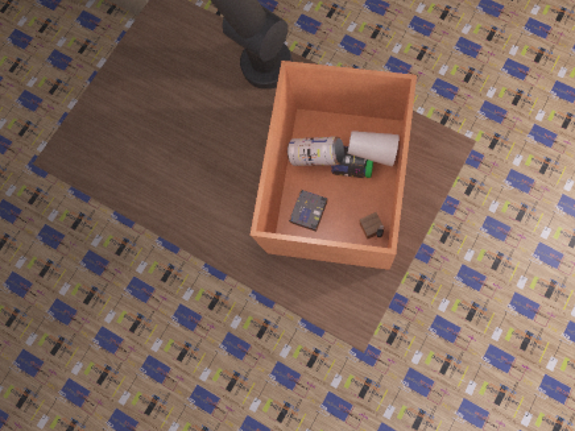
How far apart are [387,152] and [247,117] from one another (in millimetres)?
409

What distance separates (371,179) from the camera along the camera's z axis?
128.8 centimetres

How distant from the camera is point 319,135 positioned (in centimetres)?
133.5

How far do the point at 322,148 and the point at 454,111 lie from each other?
1.091 meters

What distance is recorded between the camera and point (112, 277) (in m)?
2.073

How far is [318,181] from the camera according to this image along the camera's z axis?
1.305 m

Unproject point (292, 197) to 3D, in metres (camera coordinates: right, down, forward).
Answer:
(0.014, -0.046, 1.304)

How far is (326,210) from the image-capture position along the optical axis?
128.4 centimetres

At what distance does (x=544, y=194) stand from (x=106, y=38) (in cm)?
195.2

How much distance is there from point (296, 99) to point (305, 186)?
0.220 meters

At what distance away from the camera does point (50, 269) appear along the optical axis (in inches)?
83.28

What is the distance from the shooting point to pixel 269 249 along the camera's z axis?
1.216 metres

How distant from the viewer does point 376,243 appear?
4.091ft

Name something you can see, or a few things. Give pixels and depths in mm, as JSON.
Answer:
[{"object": "cup", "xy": [373, 146], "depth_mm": 1169}, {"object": "can", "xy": [315, 150], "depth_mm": 1189}, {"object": "box", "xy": [309, 210], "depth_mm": 1264}]

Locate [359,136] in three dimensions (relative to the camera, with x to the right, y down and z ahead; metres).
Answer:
(0.167, -0.182, 1.179)
